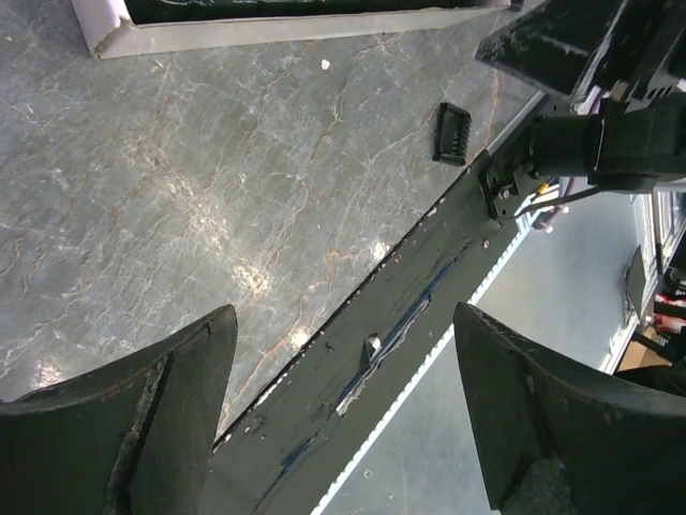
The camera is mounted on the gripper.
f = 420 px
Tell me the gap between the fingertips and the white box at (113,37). 14.4 centimetres
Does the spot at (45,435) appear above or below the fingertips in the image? below
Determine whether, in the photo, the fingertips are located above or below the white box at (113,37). below
